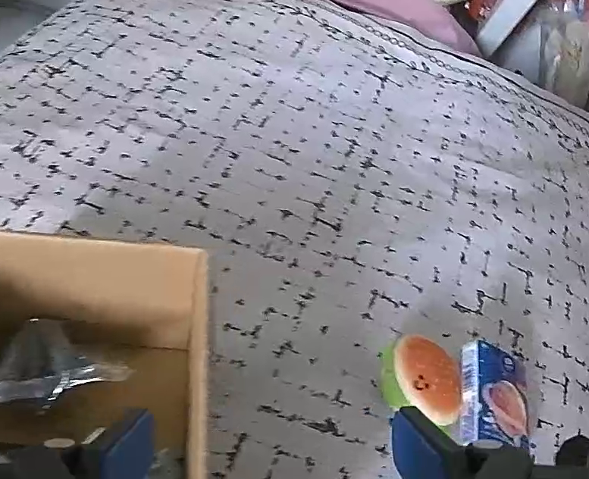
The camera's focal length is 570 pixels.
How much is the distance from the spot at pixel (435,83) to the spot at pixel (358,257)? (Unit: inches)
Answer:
roughly 12.2 in
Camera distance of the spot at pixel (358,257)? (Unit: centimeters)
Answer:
roughly 40.3 cm
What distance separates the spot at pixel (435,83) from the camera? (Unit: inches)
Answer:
roughly 24.3 in
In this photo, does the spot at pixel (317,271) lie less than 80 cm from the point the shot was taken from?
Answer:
yep
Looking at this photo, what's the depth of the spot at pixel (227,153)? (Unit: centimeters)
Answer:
roughly 45.7 cm
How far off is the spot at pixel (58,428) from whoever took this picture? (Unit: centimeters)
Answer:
roughly 27.2 cm
